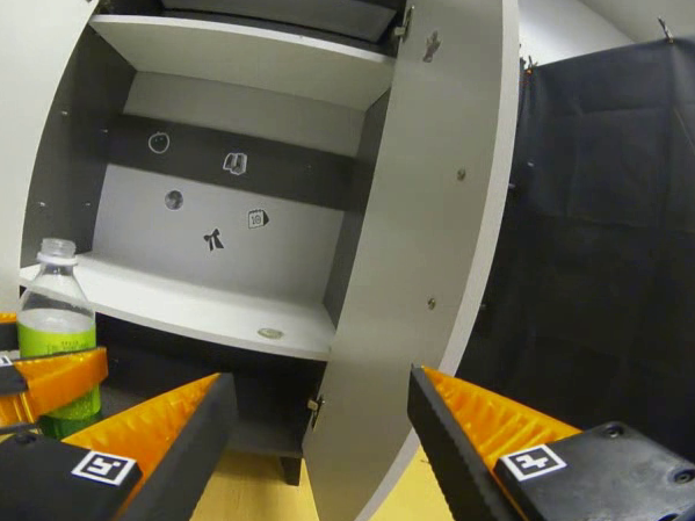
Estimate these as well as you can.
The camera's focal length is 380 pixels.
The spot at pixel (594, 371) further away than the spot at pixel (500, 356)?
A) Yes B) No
B
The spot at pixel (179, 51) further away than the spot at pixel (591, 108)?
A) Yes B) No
B
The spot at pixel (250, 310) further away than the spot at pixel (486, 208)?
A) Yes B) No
A
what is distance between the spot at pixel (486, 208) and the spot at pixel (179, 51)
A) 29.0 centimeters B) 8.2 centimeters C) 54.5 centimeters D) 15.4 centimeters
C
